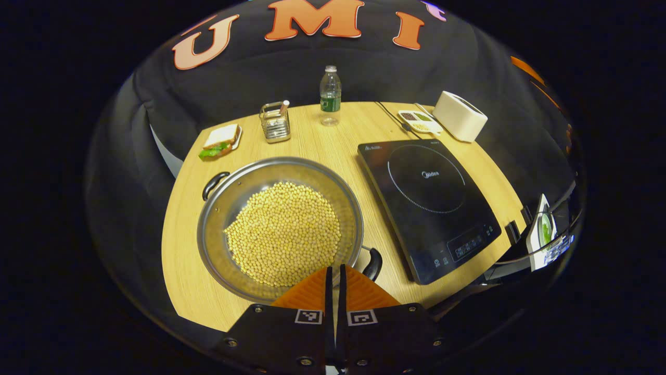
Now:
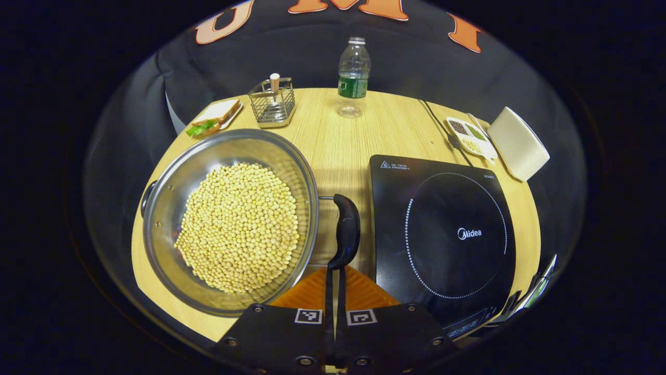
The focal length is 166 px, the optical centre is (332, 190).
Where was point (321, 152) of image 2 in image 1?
[323, 151]
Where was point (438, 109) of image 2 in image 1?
[391, 106]
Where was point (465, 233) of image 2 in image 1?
[427, 174]
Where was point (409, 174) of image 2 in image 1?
[382, 151]
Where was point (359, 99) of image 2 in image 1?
[336, 112]
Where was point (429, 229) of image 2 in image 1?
[404, 175]
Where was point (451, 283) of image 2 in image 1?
[431, 200]
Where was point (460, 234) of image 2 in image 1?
[424, 175]
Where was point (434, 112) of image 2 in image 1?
[388, 109]
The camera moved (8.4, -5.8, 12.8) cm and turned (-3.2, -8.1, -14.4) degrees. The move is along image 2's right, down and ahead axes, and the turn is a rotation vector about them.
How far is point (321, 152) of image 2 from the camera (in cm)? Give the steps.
Same point in image 1: (323, 151)
Lens distortion: small
Corrected for the turn = (323, 151) rotated by (3.2, 8.1, 14.4) degrees = (358, 143)
Disparity in x = 358 - 321 = 37 px
Pixels from centre = 358 - 332 = 26 px
Depth = (focal length * move right - pixels from centre * move ahead) / disparity = (166 * 8.4 - 26 * 12.8) / 37 = (1394.4 - 332.8) / 37 = 1061.6 / 37 = 28.7 cm
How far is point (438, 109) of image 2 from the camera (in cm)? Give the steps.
Same point in image 1: (391, 106)
Lens distortion: too large to triangulate
Depth ≈ 39.2 cm
